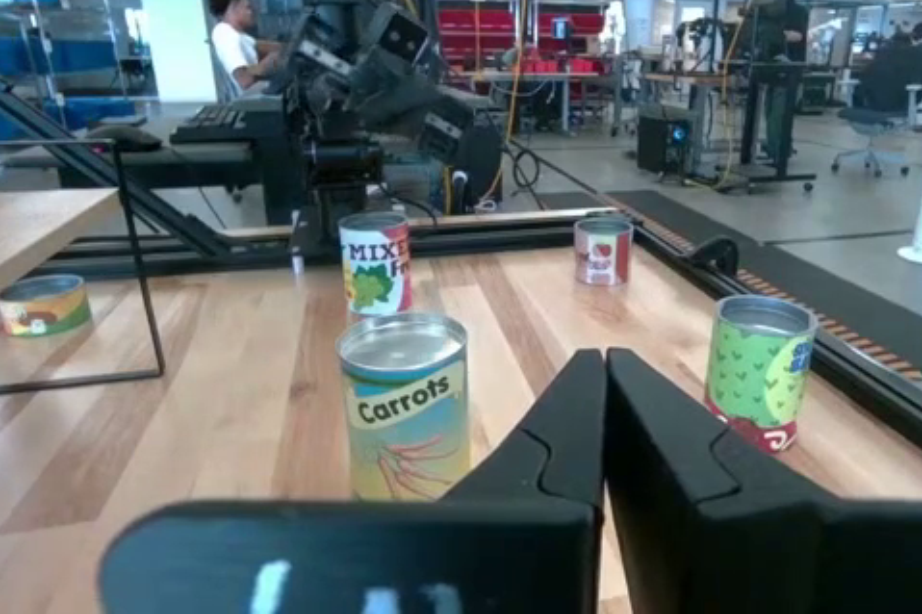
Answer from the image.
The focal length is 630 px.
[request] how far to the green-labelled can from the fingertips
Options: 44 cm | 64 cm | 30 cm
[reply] 30 cm
